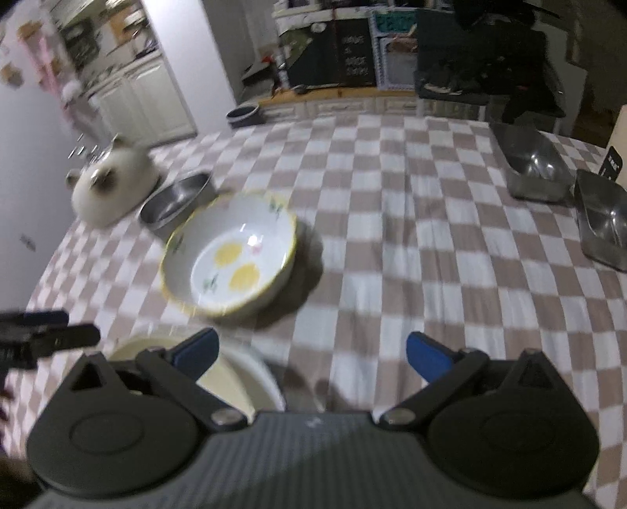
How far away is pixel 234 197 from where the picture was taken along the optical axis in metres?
0.32

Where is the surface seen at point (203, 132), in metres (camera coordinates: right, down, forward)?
(-0.924, -1.104, 2.092)

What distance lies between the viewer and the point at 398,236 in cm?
30.1

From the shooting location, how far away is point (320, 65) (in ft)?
5.40

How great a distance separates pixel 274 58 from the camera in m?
1.86

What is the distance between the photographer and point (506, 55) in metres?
1.10

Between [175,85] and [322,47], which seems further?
[175,85]

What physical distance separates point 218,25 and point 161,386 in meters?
2.27

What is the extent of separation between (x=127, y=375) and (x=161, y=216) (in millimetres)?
359

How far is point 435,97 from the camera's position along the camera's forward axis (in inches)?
48.99

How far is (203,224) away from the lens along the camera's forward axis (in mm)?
323

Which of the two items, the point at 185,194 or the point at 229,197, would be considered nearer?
the point at 229,197

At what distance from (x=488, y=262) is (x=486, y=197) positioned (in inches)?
4.14

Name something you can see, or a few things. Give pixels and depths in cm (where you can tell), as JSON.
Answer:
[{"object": "lemon bowl", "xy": [230, 253], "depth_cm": 31.6}, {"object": "cream bowl", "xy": [230, 379]}]

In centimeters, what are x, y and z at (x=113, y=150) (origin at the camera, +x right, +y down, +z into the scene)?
(-34.5, -19.9, 37.9)

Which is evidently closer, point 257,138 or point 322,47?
point 257,138

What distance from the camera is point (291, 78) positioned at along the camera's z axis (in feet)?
5.80

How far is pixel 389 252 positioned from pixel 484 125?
1.144ft
